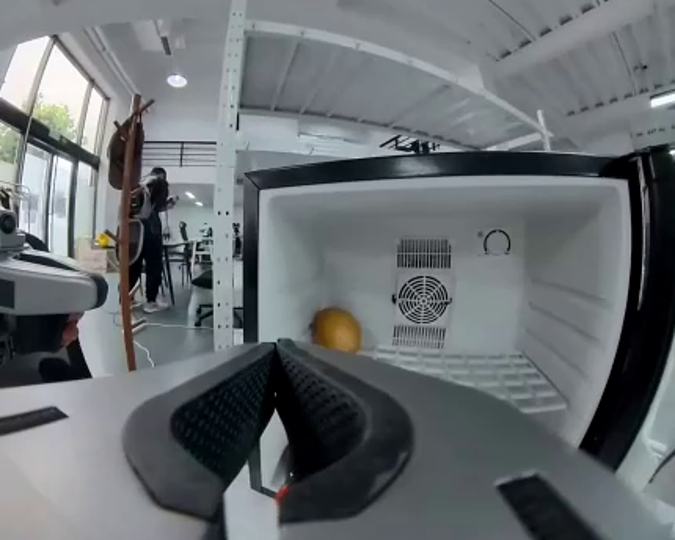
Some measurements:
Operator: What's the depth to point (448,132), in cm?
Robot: Somewhere near 141 cm.
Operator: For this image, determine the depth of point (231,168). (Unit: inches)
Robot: 20 in.
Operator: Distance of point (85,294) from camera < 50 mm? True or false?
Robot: False.
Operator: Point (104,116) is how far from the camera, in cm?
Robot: It's roughly 300 cm from the lens.
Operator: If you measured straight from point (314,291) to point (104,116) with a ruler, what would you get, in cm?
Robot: approx 675 cm
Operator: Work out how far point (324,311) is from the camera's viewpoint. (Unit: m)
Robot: The camera is 0.42 m from point (324,311).
